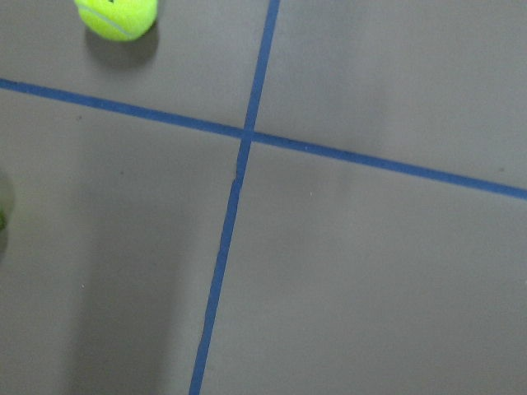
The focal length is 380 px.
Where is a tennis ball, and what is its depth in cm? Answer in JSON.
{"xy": [116, 20], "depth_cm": 31.5}
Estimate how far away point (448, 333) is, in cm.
37.8
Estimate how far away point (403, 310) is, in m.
0.375
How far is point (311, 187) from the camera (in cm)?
37.3
